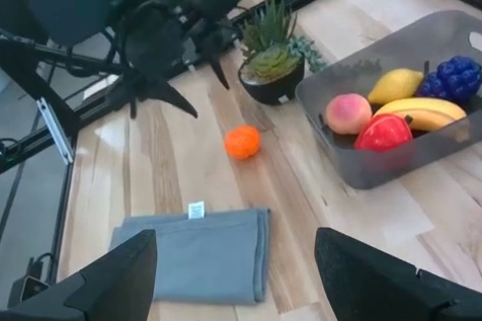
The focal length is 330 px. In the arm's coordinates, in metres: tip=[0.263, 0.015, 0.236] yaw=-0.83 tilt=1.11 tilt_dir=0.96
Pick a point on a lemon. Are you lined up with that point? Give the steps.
Lemon: pixel (396, 84)
Spot straight below the gripper: below the picture
Offset right in the picture ≈ 0.149 m
Offset up in the picture ≈ 0.288 m
Picture right, in the arm's axes = (cos(yaw), sin(yaw)) = (cos(-0.83), sin(-0.83)) = (0.675, -0.738)
Picture up, in the arm's axes = (-sin(yaw), cos(yaw)) = (0.738, 0.675)
Move = offset right · picture right + offset up · picture up = 0.149 · (0.675, -0.738) + 0.288 · (0.738, 0.675) = (0.313, 0.084) m
New position = tip + move = (0.263, 0.015) + (0.313, 0.084) = (0.576, 0.099) m
Distance to move = √(0.313² + 0.084²) = 0.324 m
Lined up (within 0.02 m)? 0.324 ≥ 0.02, so no
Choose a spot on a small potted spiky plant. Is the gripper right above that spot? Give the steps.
Small potted spiky plant: pixel (270, 63)
Spot straight below the gripper: below the picture
Offset right in the picture ≈ 0.014 m
Offset up in the picture ≈ 0.380 m
Picture right, in the arm's axes = (cos(yaw), sin(yaw)) = (cos(-0.83), sin(-0.83)) = (0.675, -0.738)
Picture up, in the arm's axes = (-sin(yaw), cos(yaw)) = (0.738, 0.675)
Move = offset right · picture right + offset up · picture up = 0.014 · (0.675, -0.738) + 0.380 · (0.738, 0.675) = (0.290, 0.246) m
New position = tip + move = (0.263, 0.015) + (0.290, 0.246) = (0.553, 0.261) m
Distance to move = √(0.290² + 0.246²) = 0.380 m
Lined up (within 0.02 m)? 0.380 ≥ 0.02, so no
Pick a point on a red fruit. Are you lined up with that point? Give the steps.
Red fruit: pixel (384, 133)
Spot straight below the gripper: below the picture
Offset right in the picture ≈ 0.108 m
Offset up in the picture ≈ 0.209 m
Picture right, in the arm's axes = (cos(yaw), sin(yaw)) = (cos(-0.83), sin(-0.83)) = (0.675, -0.738)
Picture up, in the arm's axes = (-sin(yaw), cos(yaw)) = (0.738, 0.675)
Move = offset right · picture right + offset up · picture up = 0.108 · (0.675, -0.738) + 0.209 · (0.738, 0.675) = (0.227, 0.061) m
New position = tip + move = (0.263, 0.015) + (0.227, 0.061) = (0.490, 0.076) m
Distance to move = √(0.227² + 0.061²) = 0.235 m
Lined up (within 0.02 m)? 0.235 ≥ 0.02, so no
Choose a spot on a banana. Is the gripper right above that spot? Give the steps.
Banana: pixel (414, 109)
Spot straight below the gripper: below the picture
Offset right in the picture ≈ 0.151 m
Offset up in the picture ≈ 0.244 m
Picture right, in the arm's axes = (cos(yaw), sin(yaw)) = (cos(-0.83), sin(-0.83)) = (0.675, -0.738)
Picture up, in the arm's axes = (-sin(yaw), cos(yaw)) = (0.738, 0.675)
Move = offset right · picture right + offset up · picture up = 0.151 · (0.675, -0.738) + 0.244 · (0.738, 0.675) = (0.282, 0.053) m
New position = tip + move = (0.263, 0.015) + (0.282, 0.053) = (0.545, 0.068) m
Distance to move = √(0.282² + 0.053²) = 0.287 m
Lined up (within 0.02 m)? 0.287 ≥ 0.02, so no
